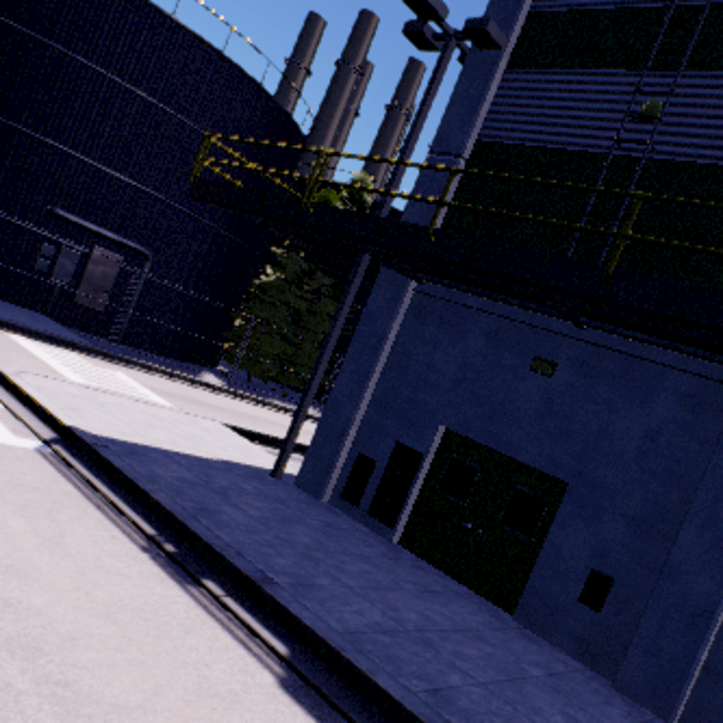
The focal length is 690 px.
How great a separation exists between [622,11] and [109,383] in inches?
616

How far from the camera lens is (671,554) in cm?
891

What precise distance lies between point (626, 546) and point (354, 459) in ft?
20.1

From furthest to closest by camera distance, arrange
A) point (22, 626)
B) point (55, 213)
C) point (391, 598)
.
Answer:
point (55, 213)
point (391, 598)
point (22, 626)

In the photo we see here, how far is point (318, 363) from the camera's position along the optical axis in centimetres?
1488

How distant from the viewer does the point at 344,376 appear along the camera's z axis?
48.6ft

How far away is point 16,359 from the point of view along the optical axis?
19.0 metres

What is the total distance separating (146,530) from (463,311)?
6830 millimetres

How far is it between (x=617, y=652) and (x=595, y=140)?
869cm

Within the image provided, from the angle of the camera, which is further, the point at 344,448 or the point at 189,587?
the point at 344,448

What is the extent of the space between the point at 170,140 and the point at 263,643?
2629 centimetres

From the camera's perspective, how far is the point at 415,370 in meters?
13.7

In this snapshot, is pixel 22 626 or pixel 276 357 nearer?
pixel 22 626

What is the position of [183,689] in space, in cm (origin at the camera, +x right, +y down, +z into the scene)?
(-149, 284, 602)

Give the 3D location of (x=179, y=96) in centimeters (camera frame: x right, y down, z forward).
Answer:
(-661, -991, 3016)

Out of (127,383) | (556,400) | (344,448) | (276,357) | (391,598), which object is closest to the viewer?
(391,598)

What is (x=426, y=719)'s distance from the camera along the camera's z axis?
6187mm

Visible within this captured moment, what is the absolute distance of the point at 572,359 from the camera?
11.3 meters

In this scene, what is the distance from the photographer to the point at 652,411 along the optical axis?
10.0 meters

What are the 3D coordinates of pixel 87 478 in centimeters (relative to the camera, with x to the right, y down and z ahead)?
(-390, 182, 1098)

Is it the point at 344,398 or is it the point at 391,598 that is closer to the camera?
the point at 391,598

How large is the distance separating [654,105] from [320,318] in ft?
93.9

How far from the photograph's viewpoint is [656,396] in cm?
1003
